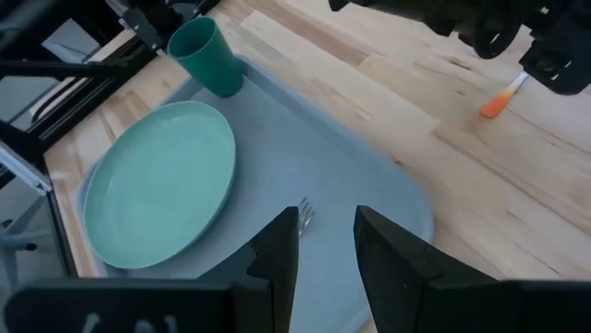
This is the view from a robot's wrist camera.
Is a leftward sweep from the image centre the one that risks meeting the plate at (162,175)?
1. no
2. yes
2. yes
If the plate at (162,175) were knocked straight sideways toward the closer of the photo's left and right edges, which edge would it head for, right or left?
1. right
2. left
2. left
